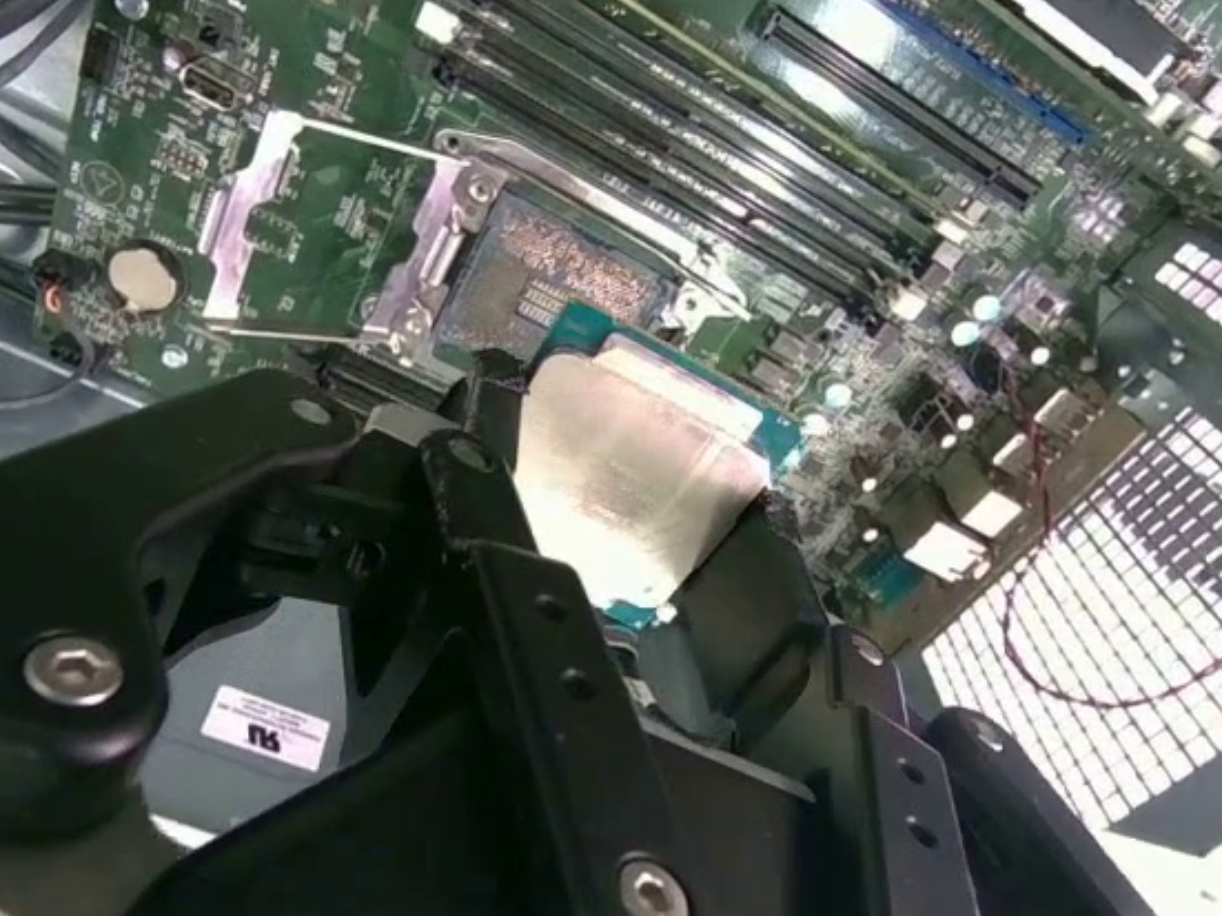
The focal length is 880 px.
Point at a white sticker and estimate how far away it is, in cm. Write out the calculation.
Location: (245, 719)
Opposite edges: (211, 708), (322, 748)
Apparent span = sqrt((322 - 211)^2 + (748 - 708)^2) = 118 px
True span: about 2.9 cm
Depth = focal length * true span / apparent span = 880 * 2.9 / 118 = 21.6 cm
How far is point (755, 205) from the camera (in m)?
0.249
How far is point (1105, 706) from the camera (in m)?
0.226
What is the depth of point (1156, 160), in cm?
19.0
